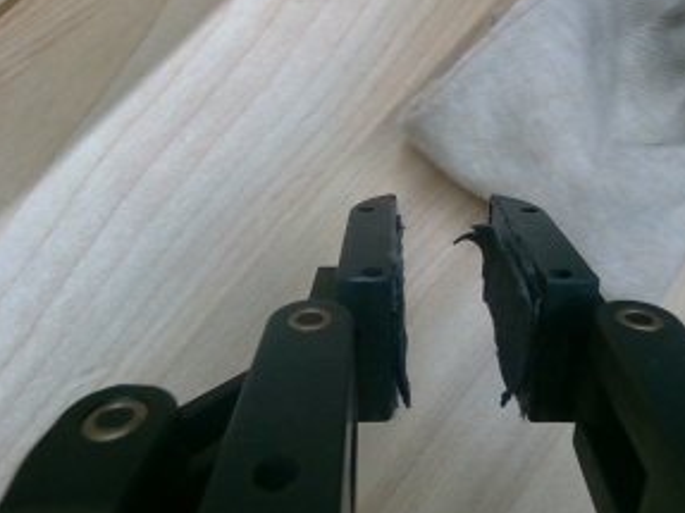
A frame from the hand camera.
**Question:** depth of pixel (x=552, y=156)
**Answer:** 126 millimetres or so.

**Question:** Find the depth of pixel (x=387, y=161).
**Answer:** 150 millimetres.

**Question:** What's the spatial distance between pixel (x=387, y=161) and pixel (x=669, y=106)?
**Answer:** It comes to 83 millimetres.

